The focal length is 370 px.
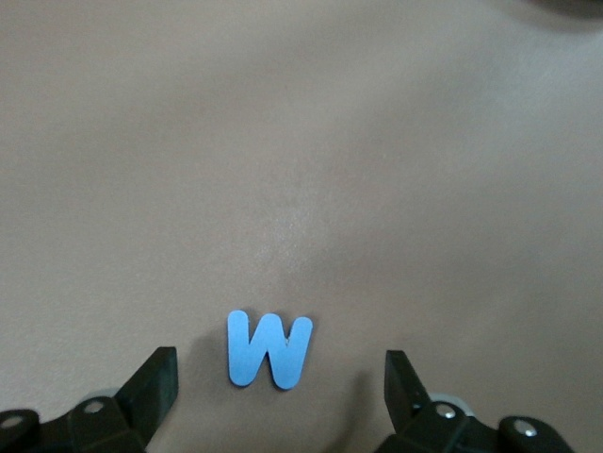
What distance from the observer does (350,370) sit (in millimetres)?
171

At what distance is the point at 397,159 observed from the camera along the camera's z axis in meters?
0.208

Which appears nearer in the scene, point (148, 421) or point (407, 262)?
point (148, 421)

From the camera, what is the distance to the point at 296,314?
174 mm

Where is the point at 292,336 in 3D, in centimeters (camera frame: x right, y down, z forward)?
(-0.5, 4.7, 16.4)

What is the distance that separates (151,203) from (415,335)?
14.6cm

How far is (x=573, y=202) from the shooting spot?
0.719ft

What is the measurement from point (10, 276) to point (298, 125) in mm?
155

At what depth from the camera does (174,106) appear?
194mm

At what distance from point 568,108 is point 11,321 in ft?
1.096

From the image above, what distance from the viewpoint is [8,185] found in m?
0.169

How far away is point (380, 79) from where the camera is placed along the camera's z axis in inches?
8.72

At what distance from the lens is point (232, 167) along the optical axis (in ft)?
0.622

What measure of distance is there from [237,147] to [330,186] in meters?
0.053

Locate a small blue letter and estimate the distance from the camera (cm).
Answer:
(268, 348), 16.1 cm

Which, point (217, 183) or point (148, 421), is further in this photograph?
point (217, 183)

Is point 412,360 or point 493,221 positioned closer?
point 412,360

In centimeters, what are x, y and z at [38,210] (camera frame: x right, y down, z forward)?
(-12.4, -0.9, 16.8)
